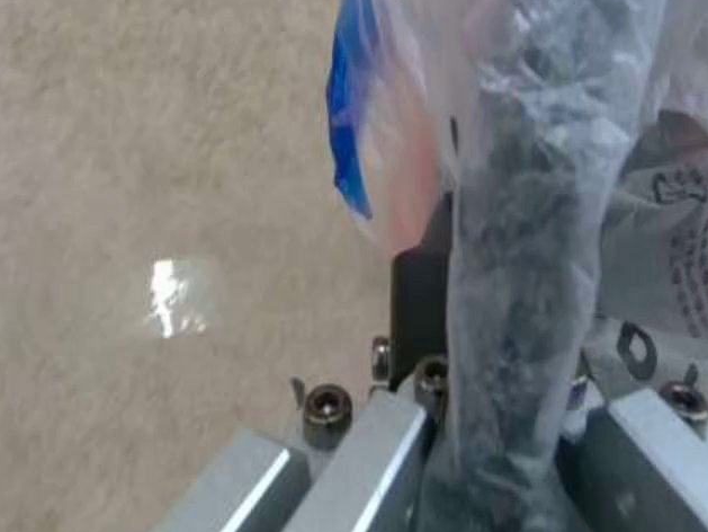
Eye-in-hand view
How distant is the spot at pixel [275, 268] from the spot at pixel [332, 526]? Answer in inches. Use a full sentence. The estimated distance from the spot at pixel [275, 268] to the spot at pixel [332, 526] is 14.4 inches.
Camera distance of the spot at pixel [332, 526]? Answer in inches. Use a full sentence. From the lens, the spot at pixel [332, 526] is about 2.9 inches away.
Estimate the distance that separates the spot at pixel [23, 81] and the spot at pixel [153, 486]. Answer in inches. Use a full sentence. The actual distance between the spot at pixel [23, 81] and the spot at pixel [153, 486] is close to 9.8 inches.
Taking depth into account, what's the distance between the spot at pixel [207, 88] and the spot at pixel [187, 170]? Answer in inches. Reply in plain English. Straight-line distance, the spot at pixel [207, 88] to the spot at pixel [187, 170]: 2.1 inches.
